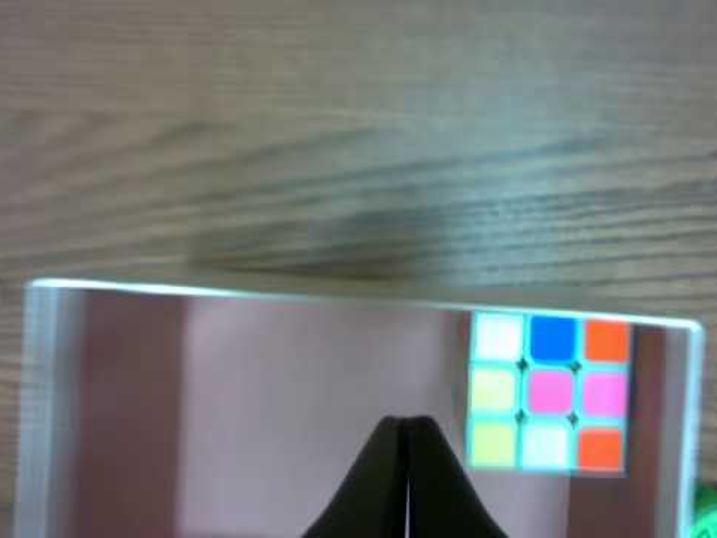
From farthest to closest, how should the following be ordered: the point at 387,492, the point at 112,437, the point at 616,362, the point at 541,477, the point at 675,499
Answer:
the point at 541,477 → the point at 112,437 → the point at 616,362 → the point at 675,499 → the point at 387,492

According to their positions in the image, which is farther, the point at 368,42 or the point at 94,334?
the point at 368,42

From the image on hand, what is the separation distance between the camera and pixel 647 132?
21.3 cm

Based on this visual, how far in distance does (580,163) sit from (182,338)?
20.6 cm

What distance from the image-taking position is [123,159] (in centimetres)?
24.7

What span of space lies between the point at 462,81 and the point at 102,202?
0.605 ft

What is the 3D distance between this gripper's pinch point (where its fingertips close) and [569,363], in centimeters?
9.8

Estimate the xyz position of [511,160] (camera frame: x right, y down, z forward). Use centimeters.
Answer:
(7.2, -5.1, 22.1)

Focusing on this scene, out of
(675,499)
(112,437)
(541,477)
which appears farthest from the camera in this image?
(541,477)

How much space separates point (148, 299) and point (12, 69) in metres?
0.143

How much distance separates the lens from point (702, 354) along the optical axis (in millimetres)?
212

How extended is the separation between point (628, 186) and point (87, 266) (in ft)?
0.864

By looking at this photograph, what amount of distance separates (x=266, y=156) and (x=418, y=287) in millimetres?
97

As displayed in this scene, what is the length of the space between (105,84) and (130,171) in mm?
44

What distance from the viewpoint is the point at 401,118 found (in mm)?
228

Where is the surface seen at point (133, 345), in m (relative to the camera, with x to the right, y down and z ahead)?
(-0.091, 0.031, 0.205)

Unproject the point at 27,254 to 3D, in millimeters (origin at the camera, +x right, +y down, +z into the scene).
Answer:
(-163, -7, 253)

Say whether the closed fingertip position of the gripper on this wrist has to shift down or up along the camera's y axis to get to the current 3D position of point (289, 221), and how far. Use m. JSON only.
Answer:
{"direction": "up", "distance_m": 0.057}

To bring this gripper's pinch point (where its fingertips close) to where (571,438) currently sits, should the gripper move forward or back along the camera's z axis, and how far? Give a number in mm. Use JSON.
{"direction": "forward", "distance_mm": 72}

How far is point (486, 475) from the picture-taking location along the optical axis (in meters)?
0.225

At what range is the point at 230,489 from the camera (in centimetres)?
24.0

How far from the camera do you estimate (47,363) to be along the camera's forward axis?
6.31 inches

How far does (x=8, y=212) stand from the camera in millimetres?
254

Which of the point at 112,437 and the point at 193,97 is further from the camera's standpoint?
the point at 193,97

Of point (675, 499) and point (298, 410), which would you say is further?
point (298, 410)

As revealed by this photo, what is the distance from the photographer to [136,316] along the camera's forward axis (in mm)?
205

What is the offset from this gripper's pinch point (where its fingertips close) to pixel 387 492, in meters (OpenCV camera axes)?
(-0.004, -0.005, -0.030)
